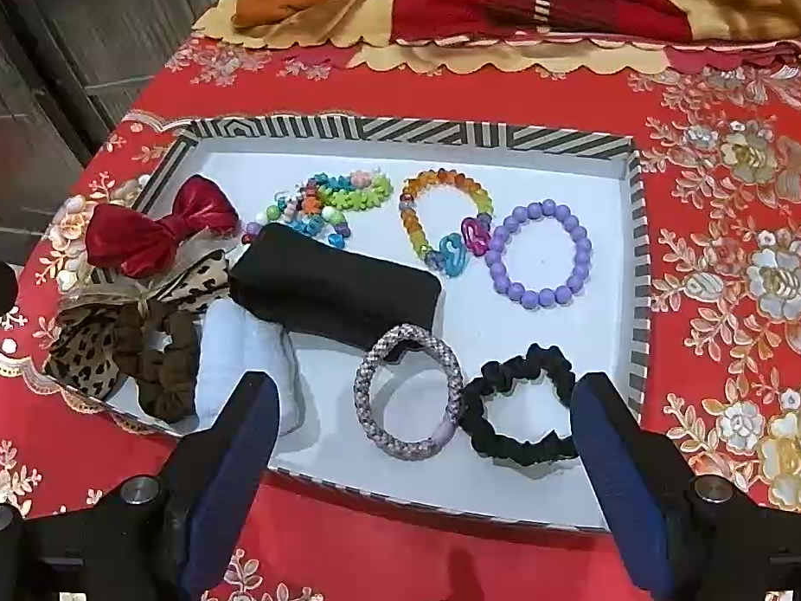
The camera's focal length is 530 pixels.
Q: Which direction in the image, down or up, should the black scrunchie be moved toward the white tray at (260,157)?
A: Up
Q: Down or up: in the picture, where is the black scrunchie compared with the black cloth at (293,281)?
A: Down
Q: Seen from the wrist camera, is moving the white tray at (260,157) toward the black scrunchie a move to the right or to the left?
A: Right
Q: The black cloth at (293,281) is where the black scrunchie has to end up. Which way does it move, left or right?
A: Left
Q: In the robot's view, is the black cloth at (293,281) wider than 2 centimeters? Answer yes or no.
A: Yes
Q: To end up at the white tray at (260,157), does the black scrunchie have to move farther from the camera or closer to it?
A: Farther
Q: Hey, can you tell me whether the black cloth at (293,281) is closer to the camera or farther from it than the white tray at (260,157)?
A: Closer
